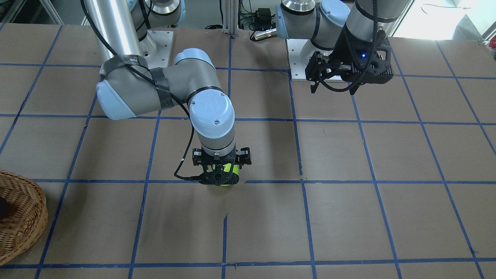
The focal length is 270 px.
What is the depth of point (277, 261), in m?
0.74
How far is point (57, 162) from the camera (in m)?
0.86
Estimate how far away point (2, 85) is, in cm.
99.4
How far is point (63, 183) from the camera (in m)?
0.82
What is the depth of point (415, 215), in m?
0.83
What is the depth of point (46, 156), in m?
0.87
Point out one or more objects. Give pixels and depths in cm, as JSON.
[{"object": "black power adapter", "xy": [264, 14], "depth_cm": 221.8}, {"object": "aluminium frame post", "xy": [231, 7], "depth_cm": 108.7}]
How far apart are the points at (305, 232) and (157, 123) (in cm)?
60.7
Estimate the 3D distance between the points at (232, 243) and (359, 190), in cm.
43.1
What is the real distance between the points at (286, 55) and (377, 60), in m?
0.73
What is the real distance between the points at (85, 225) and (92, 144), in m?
0.27
